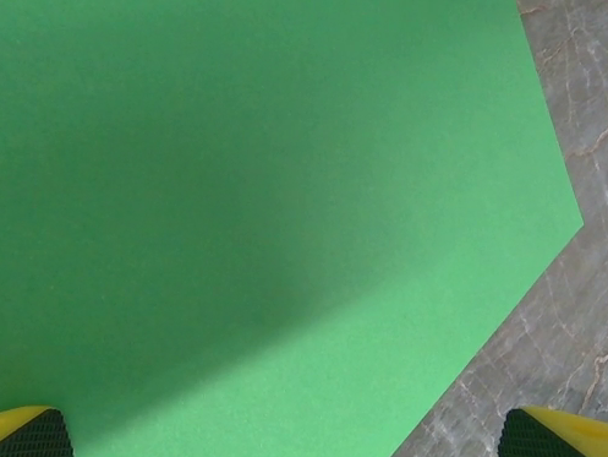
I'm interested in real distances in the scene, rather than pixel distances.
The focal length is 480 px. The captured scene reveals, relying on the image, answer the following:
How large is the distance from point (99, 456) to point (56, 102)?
69 mm

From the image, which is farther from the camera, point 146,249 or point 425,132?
point 425,132

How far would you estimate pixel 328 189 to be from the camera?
118 mm

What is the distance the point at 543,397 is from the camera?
18.3 cm

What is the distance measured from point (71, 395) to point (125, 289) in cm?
2.2

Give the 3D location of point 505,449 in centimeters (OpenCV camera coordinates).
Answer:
(3.9, 4.2, 9.2)

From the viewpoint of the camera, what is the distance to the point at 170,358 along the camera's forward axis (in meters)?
0.10

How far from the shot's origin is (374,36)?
0.12 meters

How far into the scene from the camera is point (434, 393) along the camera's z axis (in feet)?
0.48

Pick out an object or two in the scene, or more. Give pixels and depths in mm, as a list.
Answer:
- paper [197,200]: 100 mm

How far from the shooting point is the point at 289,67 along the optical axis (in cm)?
10.9

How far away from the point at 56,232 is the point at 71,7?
40mm

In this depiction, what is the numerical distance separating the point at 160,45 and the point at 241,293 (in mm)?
54

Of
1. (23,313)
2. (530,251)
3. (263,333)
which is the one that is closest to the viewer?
(23,313)

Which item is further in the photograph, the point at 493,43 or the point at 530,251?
the point at 530,251

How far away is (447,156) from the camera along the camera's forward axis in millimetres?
140

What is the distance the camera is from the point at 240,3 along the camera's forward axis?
0.332 feet

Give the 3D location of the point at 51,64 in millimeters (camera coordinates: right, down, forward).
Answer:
(-44, -29, 83)
